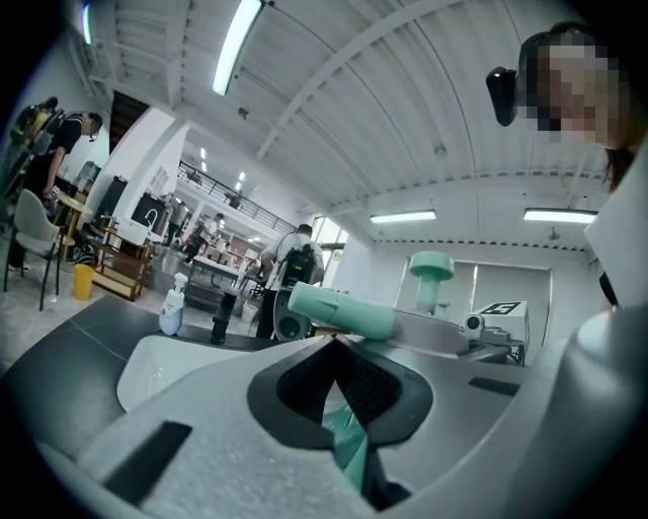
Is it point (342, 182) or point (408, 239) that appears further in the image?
point (408, 239)

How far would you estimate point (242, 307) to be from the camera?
2.520 meters

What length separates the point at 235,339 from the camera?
0.462 metres

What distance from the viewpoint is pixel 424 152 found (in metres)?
1.451

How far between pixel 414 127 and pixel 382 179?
3.358ft

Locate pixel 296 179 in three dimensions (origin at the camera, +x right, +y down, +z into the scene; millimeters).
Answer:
(-640, -1576, 2846)

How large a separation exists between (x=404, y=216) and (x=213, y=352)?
2673mm

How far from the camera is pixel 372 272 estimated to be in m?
4.419

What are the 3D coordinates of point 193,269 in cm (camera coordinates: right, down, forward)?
(-185.5, 15.1, 171.7)

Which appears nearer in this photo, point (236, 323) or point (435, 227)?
point (236, 323)

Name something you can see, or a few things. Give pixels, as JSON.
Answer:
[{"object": "mint nozzle", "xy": [339, 310]}]

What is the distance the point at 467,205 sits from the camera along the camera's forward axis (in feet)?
6.086

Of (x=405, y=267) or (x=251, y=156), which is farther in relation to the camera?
(x=405, y=267)

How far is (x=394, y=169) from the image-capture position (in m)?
1.926

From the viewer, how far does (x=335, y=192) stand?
9.796 ft

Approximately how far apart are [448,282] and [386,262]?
5.600 feet

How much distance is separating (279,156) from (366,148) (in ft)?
5.160

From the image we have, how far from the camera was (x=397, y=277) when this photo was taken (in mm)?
3859
